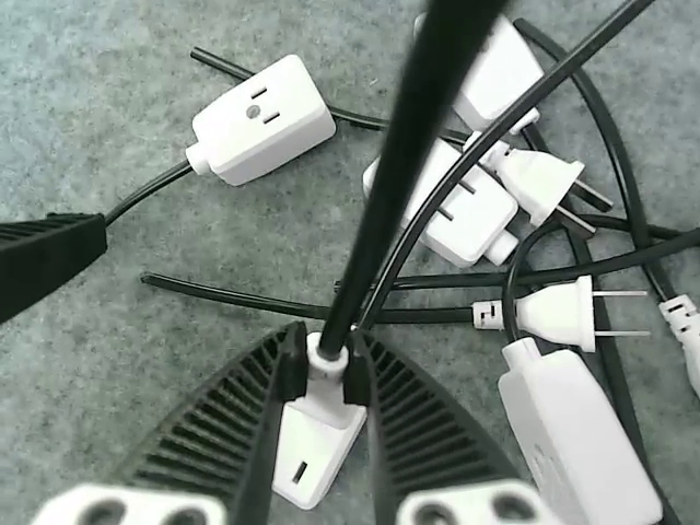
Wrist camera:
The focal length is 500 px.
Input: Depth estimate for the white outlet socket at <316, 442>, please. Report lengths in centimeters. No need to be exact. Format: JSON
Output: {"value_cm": 16}
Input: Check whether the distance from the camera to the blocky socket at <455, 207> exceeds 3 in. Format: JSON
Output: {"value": true}
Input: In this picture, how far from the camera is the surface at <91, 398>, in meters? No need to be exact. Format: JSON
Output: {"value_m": 0.20}
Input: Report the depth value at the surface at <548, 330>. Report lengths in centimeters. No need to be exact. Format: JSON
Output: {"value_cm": 16}
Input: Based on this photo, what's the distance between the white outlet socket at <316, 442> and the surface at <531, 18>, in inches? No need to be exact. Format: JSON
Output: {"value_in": 7}
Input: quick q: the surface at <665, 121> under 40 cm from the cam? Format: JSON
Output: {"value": true}
